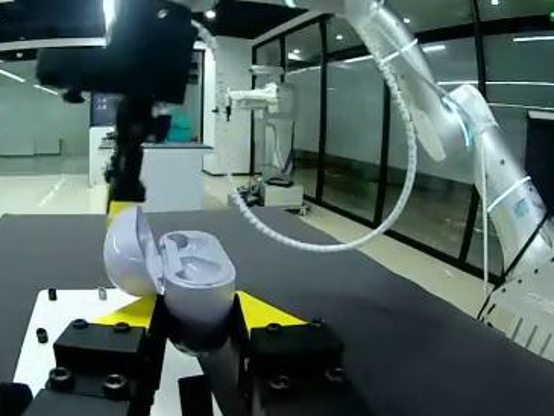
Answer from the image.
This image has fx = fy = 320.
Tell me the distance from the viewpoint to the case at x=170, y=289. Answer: From where the picture was taken, the case at x=170, y=289 is about 0.10m away.
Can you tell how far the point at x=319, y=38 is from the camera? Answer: From where the picture was taken, the point at x=319, y=38 is about 3.37m away.
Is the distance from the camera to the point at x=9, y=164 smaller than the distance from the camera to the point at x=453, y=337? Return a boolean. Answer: False
